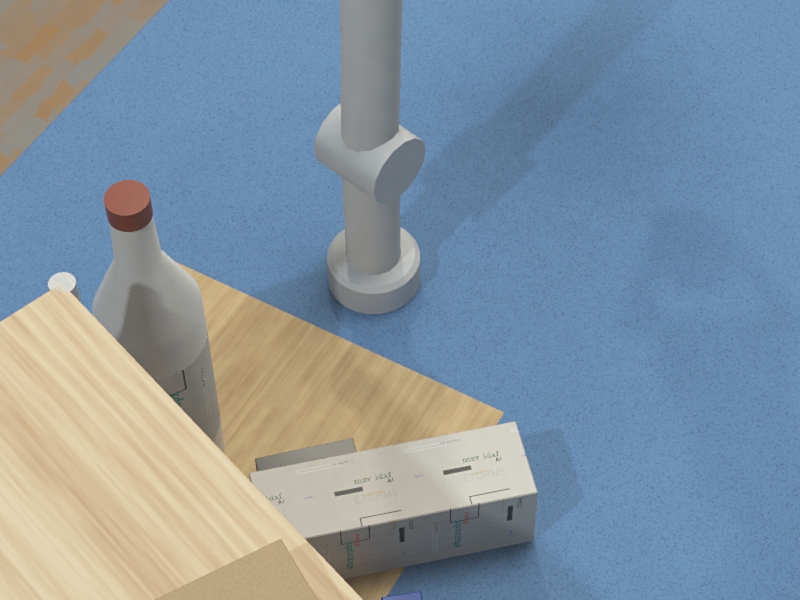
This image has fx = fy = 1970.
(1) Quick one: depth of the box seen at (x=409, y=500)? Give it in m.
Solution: That's 1.40 meters.
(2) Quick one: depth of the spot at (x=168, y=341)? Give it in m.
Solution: That's 1.34 meters.
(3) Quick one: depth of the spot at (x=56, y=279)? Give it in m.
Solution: That's 1.22 meters.
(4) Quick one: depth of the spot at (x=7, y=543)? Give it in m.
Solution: That's 1.11 meters.
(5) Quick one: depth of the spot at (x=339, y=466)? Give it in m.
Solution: That's 1.42 meters.
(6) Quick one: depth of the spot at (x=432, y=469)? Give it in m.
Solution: That's 1.42 meters.
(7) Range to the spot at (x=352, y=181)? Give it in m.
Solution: About 1.47 meters.
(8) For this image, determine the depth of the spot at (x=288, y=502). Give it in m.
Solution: Estimated at 1.40 meters.
